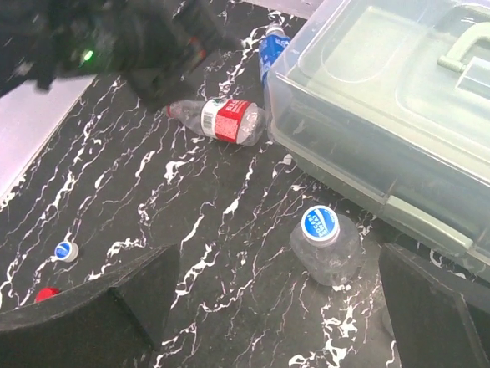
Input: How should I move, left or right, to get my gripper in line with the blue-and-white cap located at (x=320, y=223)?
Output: right
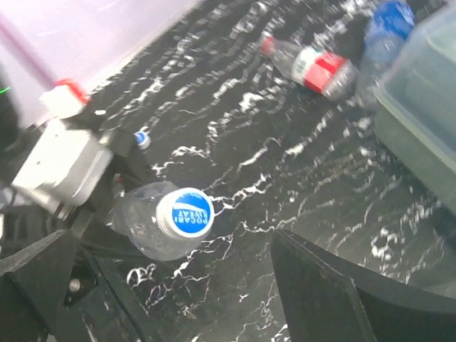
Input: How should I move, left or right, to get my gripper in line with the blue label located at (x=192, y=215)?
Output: right
